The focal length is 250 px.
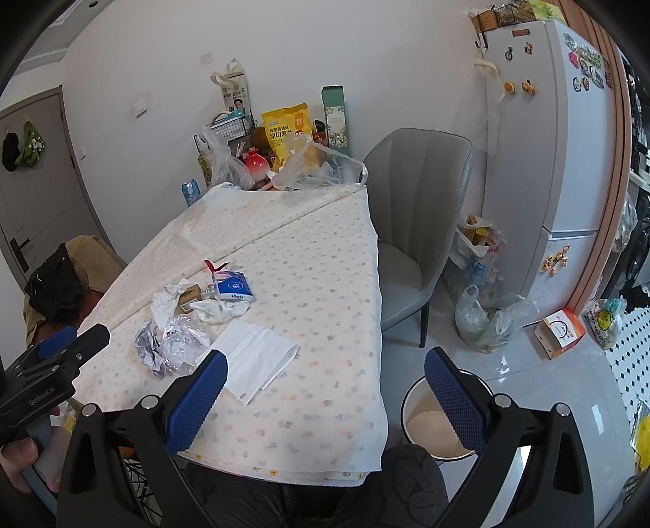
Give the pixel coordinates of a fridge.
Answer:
(552, 163)

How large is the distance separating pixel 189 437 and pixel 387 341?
1134mm

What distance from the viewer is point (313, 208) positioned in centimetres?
61.0

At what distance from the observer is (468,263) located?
104.3 cm

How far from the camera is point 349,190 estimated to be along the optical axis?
2.166ft

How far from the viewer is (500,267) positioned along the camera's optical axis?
3.373 feet

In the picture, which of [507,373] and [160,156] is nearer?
[507,373]

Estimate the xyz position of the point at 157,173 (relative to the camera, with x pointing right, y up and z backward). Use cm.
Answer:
(-98.8, 62.3, -113.3)

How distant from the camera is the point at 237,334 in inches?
12.49

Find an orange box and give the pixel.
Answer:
[562,333]

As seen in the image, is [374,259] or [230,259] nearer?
[374,259]

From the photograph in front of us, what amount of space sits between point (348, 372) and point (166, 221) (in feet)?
5.106

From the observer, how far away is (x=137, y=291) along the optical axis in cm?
46.7

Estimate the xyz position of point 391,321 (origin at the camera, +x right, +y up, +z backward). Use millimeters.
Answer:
(193, -124, -707)

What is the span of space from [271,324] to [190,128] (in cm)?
123.4

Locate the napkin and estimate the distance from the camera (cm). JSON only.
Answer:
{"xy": [254, 361], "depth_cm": 27.9}

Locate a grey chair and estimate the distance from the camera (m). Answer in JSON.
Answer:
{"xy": [410, 228], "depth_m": 0.860}

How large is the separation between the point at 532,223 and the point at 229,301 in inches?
43.51

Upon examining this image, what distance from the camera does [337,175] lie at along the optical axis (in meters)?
0.698

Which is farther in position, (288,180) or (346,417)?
(288,180)

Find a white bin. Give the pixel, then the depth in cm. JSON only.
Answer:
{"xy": [434, 422], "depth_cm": 62.0}

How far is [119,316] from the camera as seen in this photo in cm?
37.9
